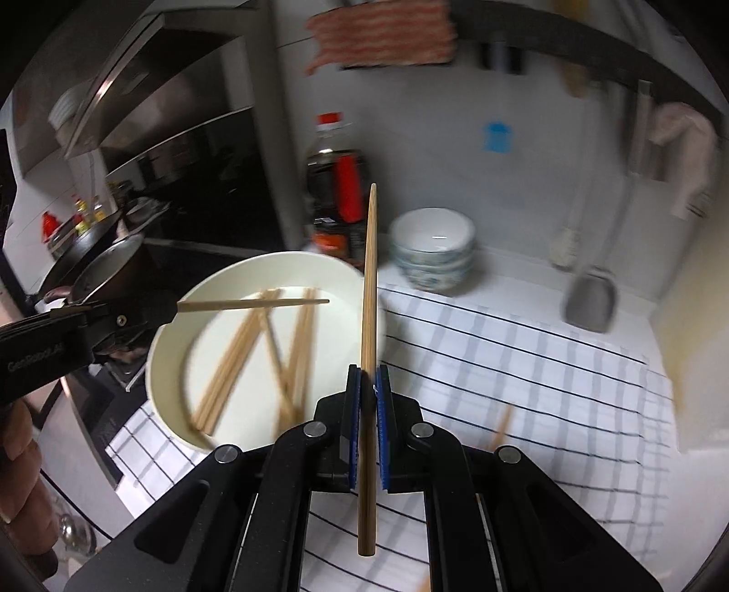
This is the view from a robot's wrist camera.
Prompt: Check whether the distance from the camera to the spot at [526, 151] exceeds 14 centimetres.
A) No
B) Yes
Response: B)

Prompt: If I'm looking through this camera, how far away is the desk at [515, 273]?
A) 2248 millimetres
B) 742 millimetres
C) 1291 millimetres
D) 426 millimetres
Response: D)

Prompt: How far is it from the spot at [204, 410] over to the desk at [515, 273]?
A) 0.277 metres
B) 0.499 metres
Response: B)

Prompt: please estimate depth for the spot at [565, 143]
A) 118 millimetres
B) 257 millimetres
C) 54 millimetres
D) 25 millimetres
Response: B)

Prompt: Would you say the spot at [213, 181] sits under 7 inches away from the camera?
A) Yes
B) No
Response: B)

